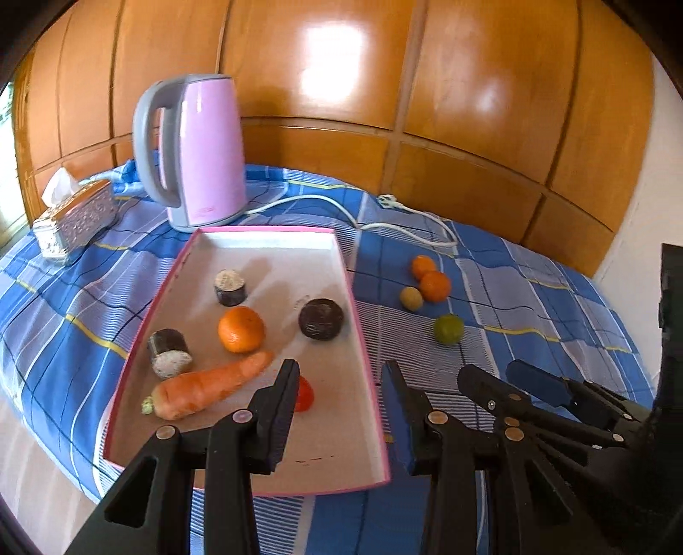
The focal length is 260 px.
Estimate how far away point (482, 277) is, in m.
0.38
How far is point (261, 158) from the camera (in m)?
0.49
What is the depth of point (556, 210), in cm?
47.0
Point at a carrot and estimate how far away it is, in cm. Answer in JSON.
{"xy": [186, 394], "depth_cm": 14.8}
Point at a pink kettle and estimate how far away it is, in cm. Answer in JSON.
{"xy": [202, 189], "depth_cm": 31.9}
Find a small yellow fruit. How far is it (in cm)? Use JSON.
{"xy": [411, 297], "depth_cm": 28.8}
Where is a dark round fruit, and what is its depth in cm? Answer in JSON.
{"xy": [321, 316], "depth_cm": 22.7}
